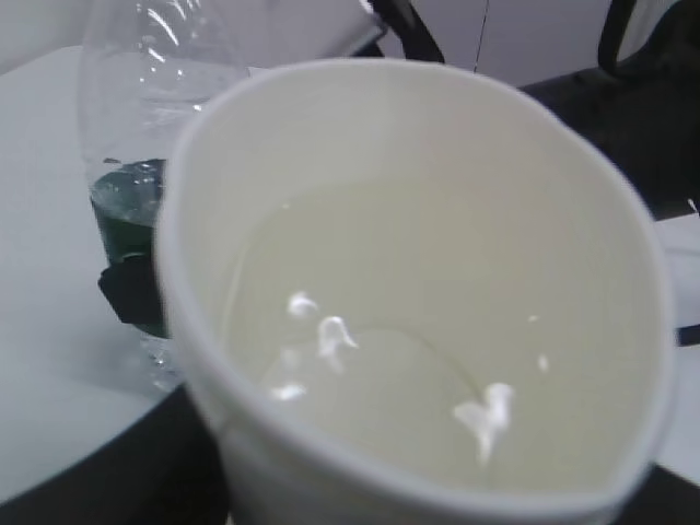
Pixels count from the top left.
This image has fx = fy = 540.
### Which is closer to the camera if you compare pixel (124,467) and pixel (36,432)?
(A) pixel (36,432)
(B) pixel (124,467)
(B) pixel (124,467)

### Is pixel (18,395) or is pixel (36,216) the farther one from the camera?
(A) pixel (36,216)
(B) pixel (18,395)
(A) pixel (36,216)

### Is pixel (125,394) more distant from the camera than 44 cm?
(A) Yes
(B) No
(B) No

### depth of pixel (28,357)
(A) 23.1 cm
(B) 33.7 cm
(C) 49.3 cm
(A) 23.1 cm

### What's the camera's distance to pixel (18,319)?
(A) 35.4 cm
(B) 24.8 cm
(B) 24.8 cm

